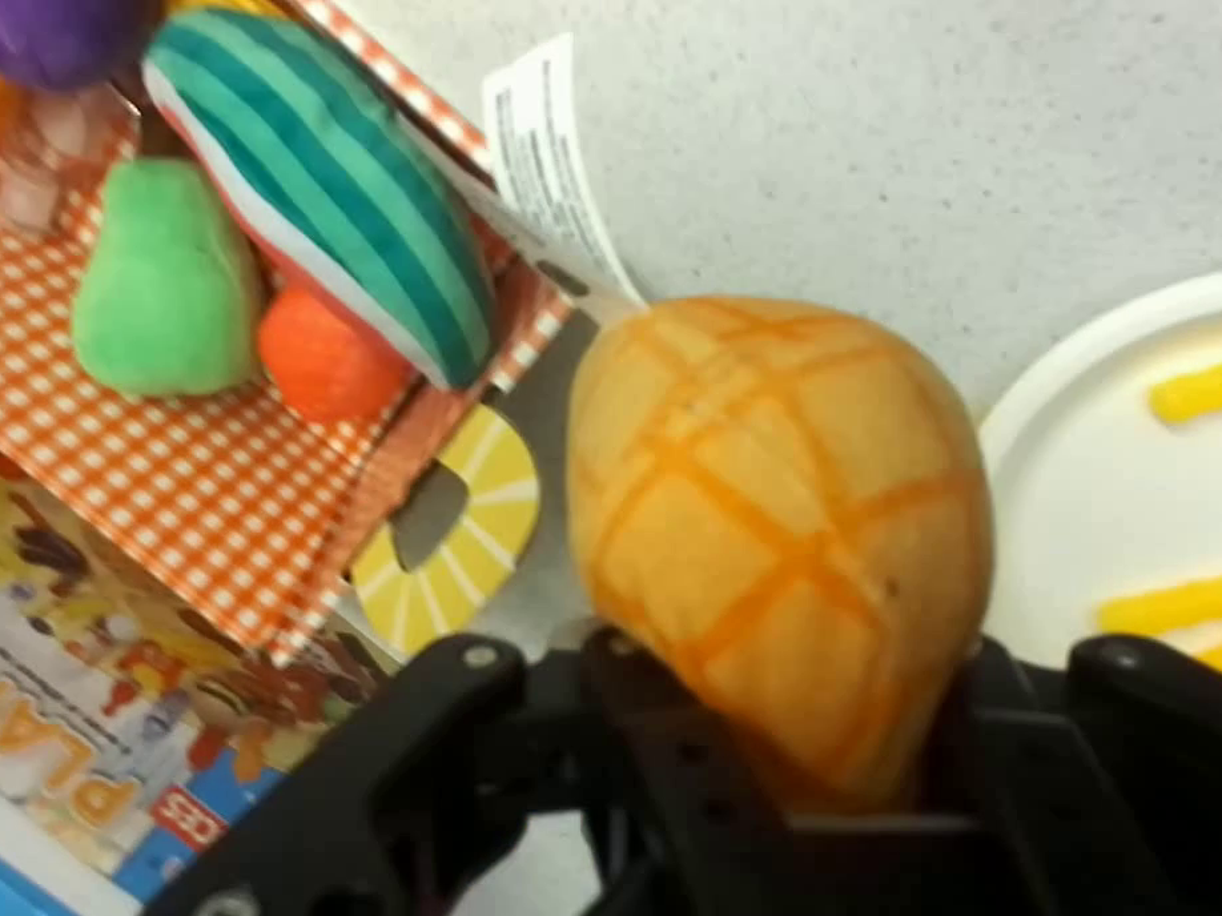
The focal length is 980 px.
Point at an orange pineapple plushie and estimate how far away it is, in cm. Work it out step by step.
Pixel: (778, 483)
Edge pixels: (575, 554), (991, 554)
Size in pixels = 991 - 575 = 416 px
Physical size ≈ 5.4 cm
Depth = focal length × physical size / size in pixels = 980 × 5.4 / 416 = 12.7 cm
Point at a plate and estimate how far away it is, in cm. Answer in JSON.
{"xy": [1144, 503], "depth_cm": 33.0}
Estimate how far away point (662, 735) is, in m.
0.10
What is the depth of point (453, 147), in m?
0.25
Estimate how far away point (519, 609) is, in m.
0.41
